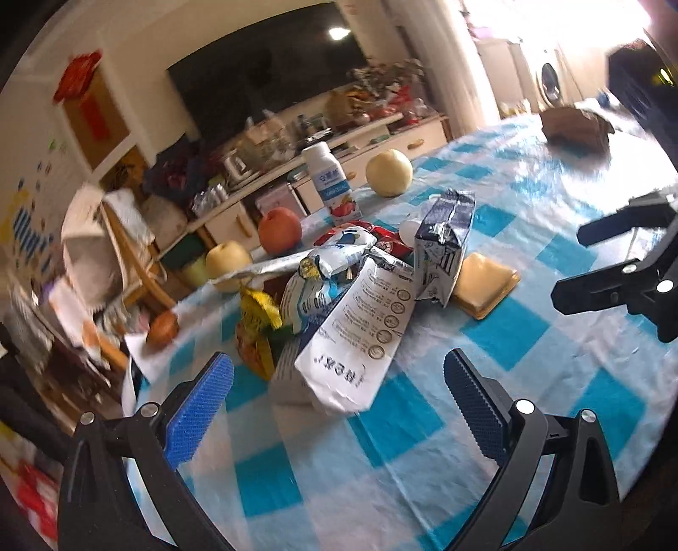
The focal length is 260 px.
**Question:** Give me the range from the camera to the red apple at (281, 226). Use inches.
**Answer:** About 15.9 inches

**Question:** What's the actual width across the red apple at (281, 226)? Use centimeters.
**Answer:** About 7.4 centimeters

